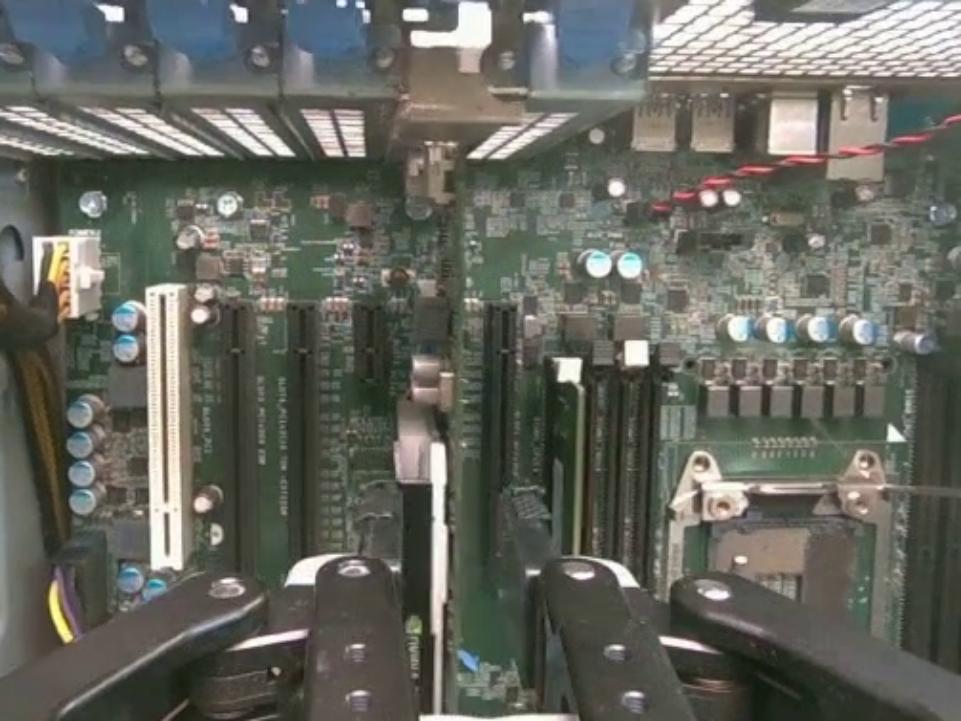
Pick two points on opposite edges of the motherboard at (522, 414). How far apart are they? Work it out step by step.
Actual span ≈ 27.5 cm
Edges: (69, 459), (915, 376)
Span in pixels = sqrt((915 - 69)^2 + (459 - 376)^2) = 850 px
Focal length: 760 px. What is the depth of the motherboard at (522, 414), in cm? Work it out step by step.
Distance = focal length * actual span / span in pixels = 760 * 27.5 / 850 = 24.6 cm
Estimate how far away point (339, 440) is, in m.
0.240
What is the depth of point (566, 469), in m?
0.220
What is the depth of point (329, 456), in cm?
24.0
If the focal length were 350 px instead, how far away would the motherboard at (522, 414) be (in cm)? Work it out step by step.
Distance = focal length * actual span / span in pixels = 350 * 27.5 / 850 = 11.3 cm
